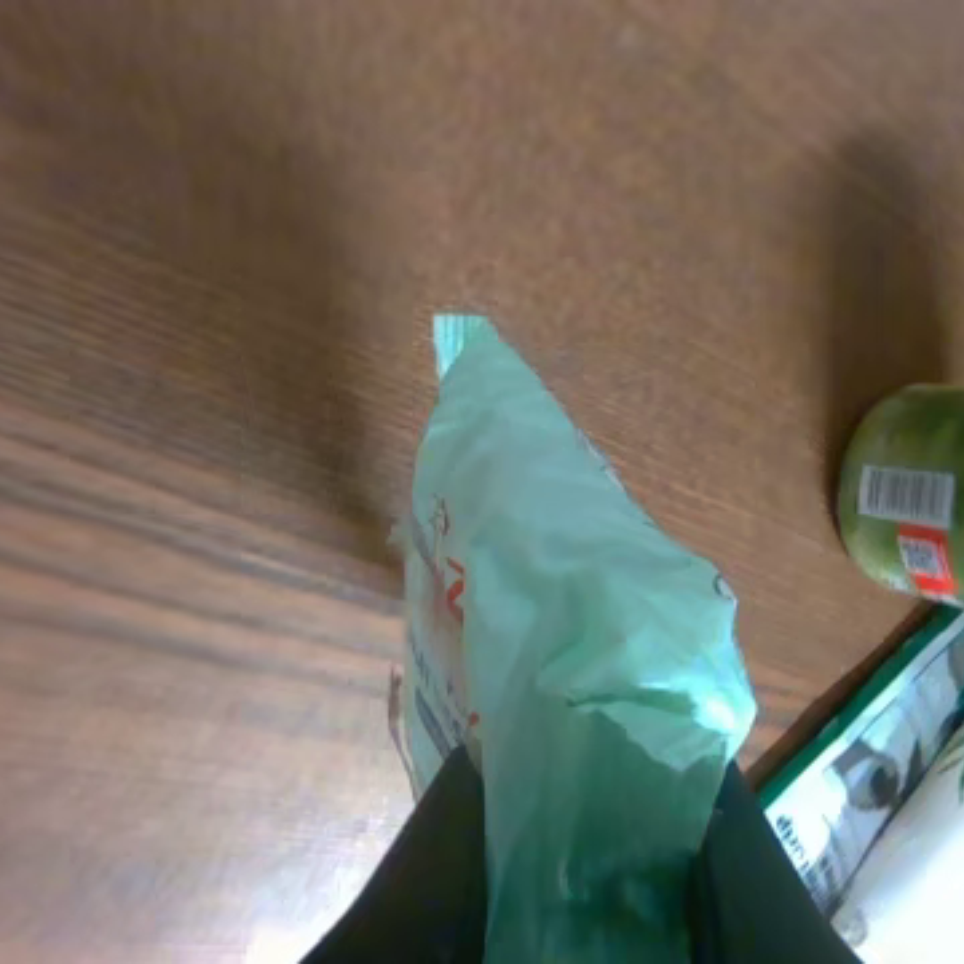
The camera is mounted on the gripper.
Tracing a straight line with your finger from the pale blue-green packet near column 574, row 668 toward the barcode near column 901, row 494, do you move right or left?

right

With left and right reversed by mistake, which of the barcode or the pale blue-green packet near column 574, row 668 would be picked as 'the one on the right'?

the pale blue-green packet

